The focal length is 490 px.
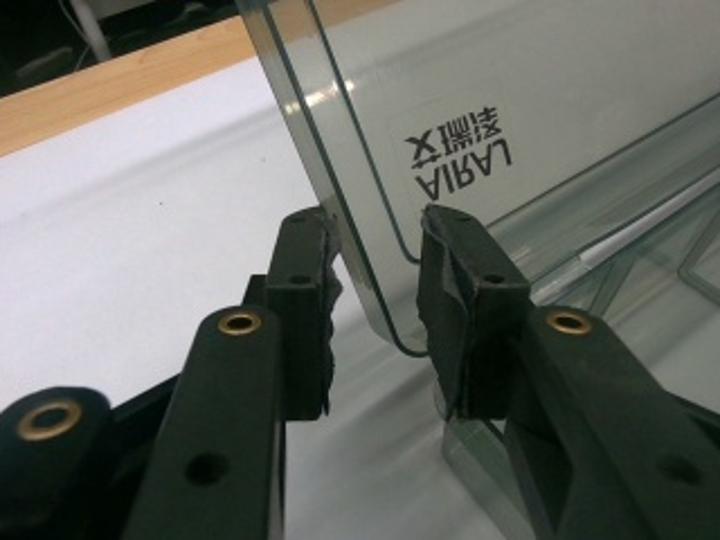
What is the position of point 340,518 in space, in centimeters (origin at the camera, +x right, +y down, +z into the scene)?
(-0.5, 5.8, 11.4)

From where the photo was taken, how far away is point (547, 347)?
7.0 centimetres

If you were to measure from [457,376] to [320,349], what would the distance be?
25 mm

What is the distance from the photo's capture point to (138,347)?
14.5 cm

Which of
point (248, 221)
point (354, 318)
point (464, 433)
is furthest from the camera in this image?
point (248, 221)

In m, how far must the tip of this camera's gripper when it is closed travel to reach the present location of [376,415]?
0.040

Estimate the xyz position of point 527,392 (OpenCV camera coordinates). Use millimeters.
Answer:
(26, 19, 77)

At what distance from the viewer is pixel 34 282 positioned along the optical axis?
163 millimetres

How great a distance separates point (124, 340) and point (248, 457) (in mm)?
112

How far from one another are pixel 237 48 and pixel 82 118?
102 mm

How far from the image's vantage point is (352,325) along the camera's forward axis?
14.8 centimetres

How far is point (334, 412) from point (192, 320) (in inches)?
2.14

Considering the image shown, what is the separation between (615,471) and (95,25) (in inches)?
60.42

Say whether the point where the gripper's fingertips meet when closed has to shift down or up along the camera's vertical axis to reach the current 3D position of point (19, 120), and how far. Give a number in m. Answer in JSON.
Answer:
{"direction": "up", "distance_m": 0.085}

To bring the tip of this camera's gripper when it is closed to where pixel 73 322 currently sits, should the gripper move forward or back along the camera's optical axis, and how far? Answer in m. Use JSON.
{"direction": "forward", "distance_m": 0.040}

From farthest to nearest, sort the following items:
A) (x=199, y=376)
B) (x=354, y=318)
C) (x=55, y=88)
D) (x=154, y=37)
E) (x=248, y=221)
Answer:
1. (x=154, y=37)
2. (x=55, y=88)
3. (x=248, y=221)
4. (x=354, y=318)
5. (x=199, y=376)

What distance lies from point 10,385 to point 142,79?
207 mm

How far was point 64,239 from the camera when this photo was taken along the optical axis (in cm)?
17.6

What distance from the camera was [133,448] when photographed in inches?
2.59

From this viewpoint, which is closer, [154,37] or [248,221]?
[248,221]

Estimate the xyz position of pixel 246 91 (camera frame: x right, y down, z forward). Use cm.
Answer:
(-5.5, -8.6, 23.3)

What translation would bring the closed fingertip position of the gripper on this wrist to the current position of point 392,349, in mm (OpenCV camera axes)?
(3, 21, 30)

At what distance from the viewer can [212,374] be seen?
64 mm

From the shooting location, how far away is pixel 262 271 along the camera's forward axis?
0.162 metres

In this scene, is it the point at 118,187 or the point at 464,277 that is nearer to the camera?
the point at 464,277

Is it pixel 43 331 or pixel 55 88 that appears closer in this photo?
pixel 43 331

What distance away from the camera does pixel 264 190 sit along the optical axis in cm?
18.7
